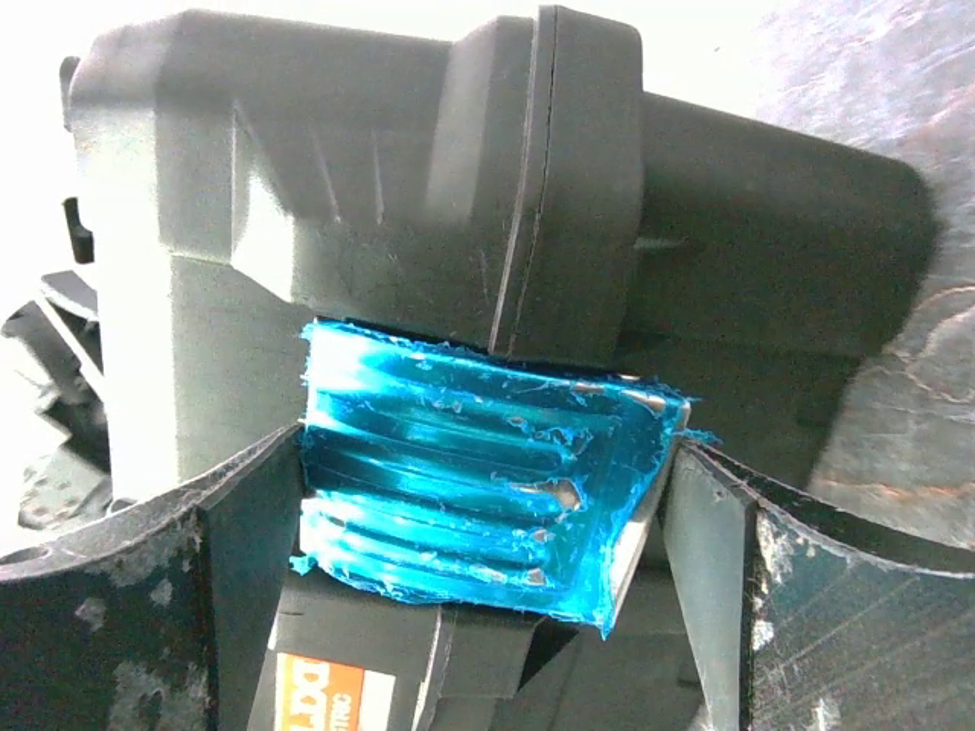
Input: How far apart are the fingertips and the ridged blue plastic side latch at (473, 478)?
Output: roughly 17 mm
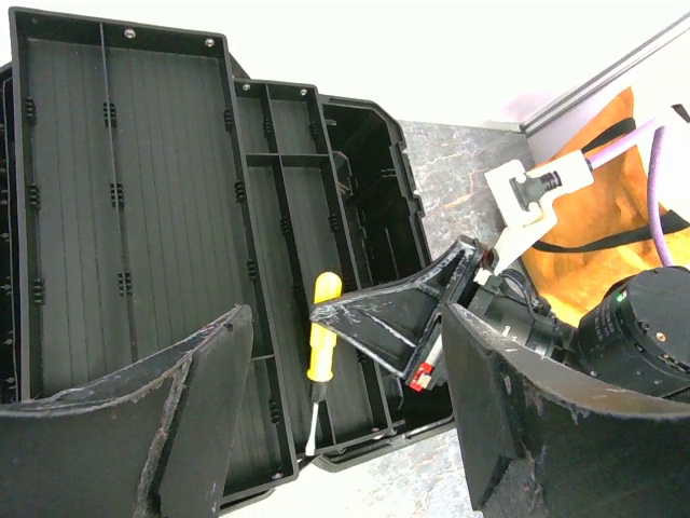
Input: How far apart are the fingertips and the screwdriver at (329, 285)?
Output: roughly 168 mm
